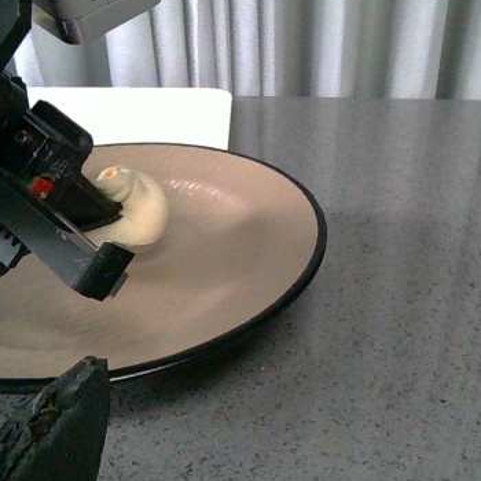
The distance between the lens and the plate located at [239, 250] is 30 centimetres.
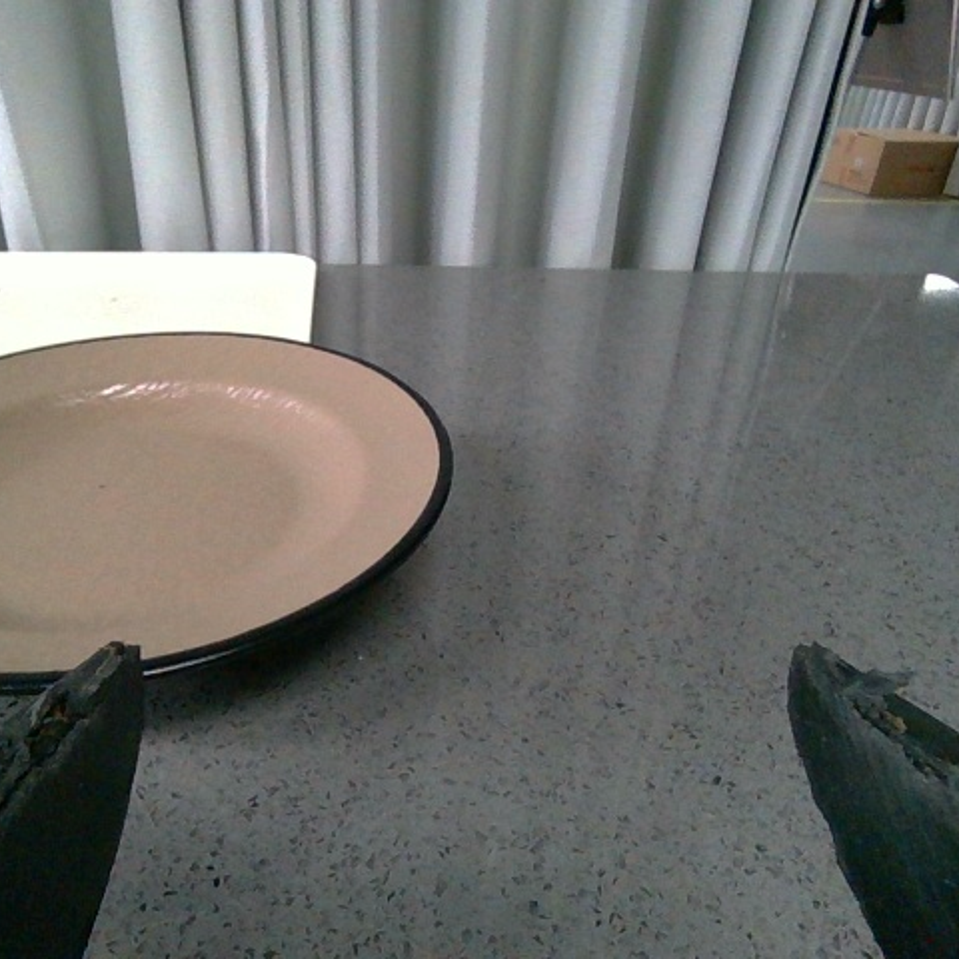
The distance between the lens and the plate located at [176, 494] is 31 centimetres.
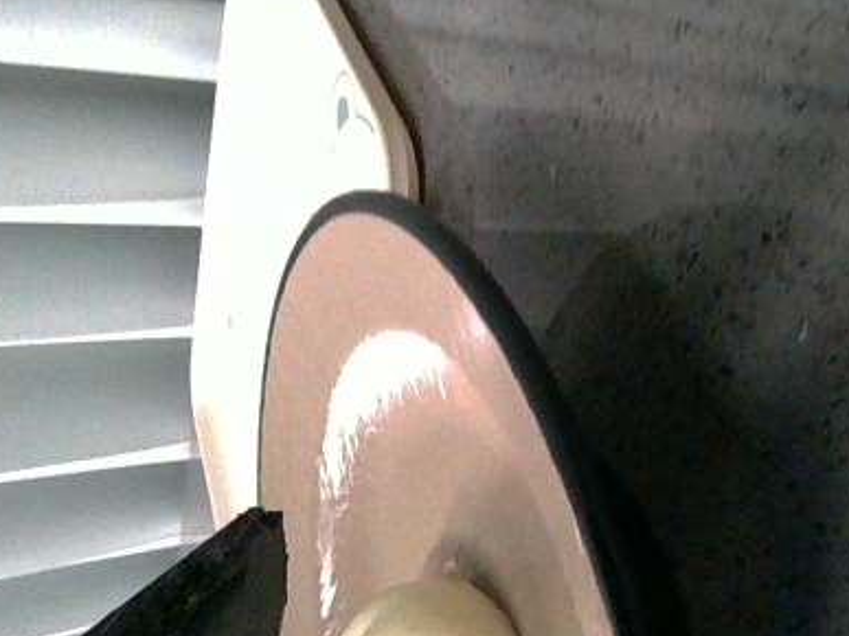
The distance between the lens and the plate located at [422, 450] is 22 centimetres.
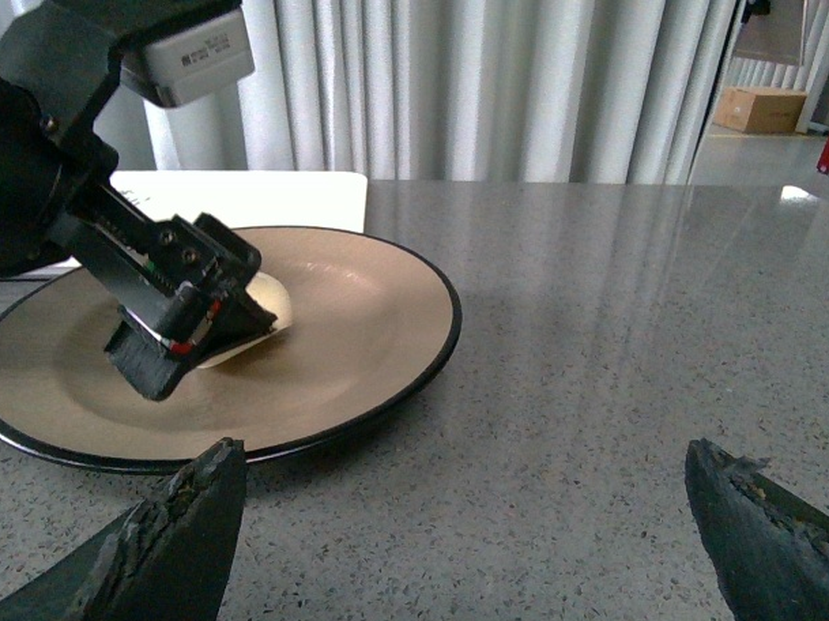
The distance between the lens and the plate located at [375, 330] is 30 centimetres.
